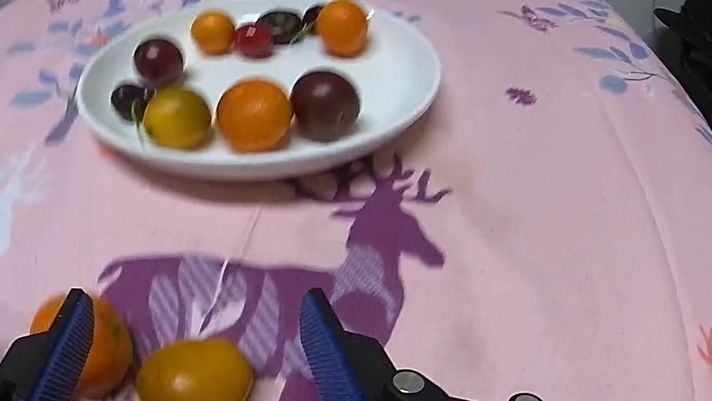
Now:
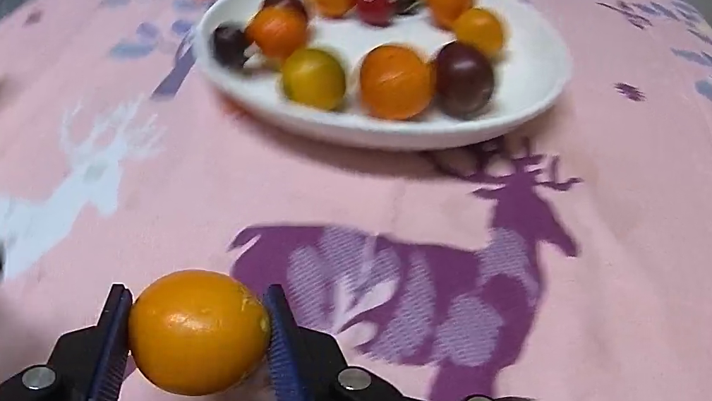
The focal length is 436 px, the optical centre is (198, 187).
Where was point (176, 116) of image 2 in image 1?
[61, 160]
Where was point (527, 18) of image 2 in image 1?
[406, 36]
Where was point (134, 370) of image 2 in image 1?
hidden
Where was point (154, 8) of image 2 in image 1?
[56, 54]
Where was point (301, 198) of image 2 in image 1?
[164, 231]
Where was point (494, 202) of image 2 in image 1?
[351, 222]
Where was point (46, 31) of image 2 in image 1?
out of view
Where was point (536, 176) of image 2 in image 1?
[404, 192]
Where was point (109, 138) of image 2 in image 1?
[4, 183]
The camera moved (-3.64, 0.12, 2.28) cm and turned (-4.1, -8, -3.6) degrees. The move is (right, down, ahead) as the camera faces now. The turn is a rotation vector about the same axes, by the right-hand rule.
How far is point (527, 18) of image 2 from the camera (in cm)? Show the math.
In image 1: (406, 36)
Lens distortion: too large to triangulate
Estimated depth ≈ 23.4 cm
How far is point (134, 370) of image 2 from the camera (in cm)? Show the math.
In image 1: hidden, so can't triangulate
Estimated depth ≈ 16.3 cm
